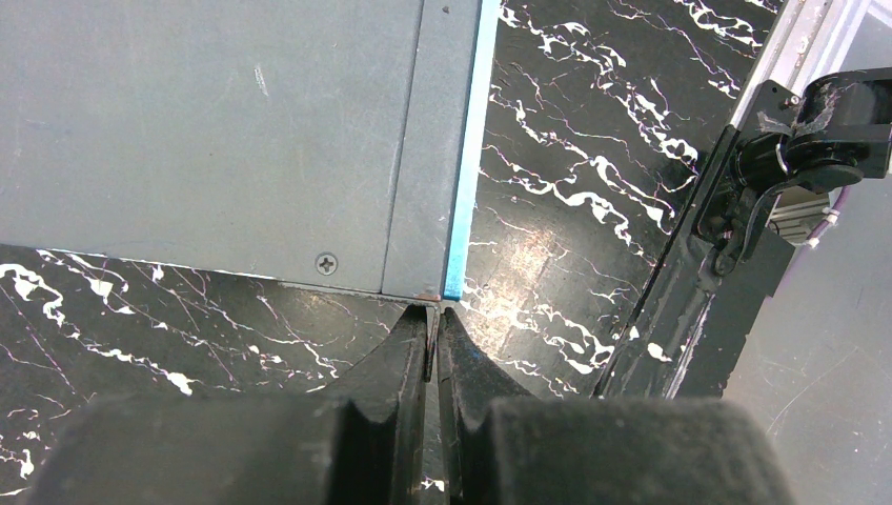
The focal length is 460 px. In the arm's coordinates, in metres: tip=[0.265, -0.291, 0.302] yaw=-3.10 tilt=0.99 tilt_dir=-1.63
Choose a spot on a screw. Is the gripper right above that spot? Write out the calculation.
Screw: at (326, 262)
Where the gripper would land: (388, 305)
Error right in the picture ≈ -0.032 m
Error up in the picture ≈ 0.012 m
Picture right, in the arm's axes = (cos(yaw), sin(yaw)) = (cos(-3.10), sin(-3.10)) = (-0.999, -0.042)
Picture up, in the arm's axes = (-sin(yaw), cos(yaw)) = (0.042, -0.999)
Move = error right · picture right + error up · picture up = -0.032 · (-0.999, -0.042) + 0.012 · (0.042, -0.999) = (0.032, -0.011) m
Goal = tip + move = (0.265, -0.291) + (0.032, -0.011) = (0.297, -0.302) m
Distance to move = √(0.032² + (-0.011)²) = 0.034 m
Lined up (within 0.02 m)? 0.034 ≥ 0.02, so no
